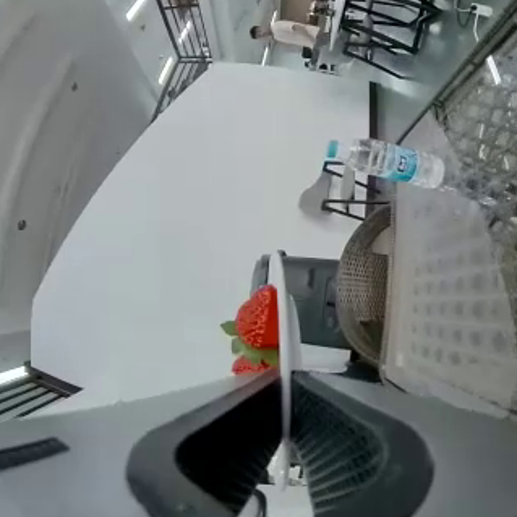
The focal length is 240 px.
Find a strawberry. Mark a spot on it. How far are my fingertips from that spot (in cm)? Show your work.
Where the fingertips would meet: pixel (274, 363), depth ≈ 10.7 cm
Strawberry: pixel (255, 318), depth ≈ 12.7 cm
Forward = object depth - fingertip depth = 12.7 - 10.7 = 2.0 cm
Right of the fingertips ≈ -1.2 cm
Down from the fingertips ≈ -1.6 cm
Straight-line distance = sqrt(forward^2 + right^2 + down^2) = sqrt(2.0^2 + (-1.2)^2 + (-1.6)^2) = 2.8 cm
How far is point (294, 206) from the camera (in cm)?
225.1
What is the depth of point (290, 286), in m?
1.442
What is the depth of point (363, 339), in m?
0.797
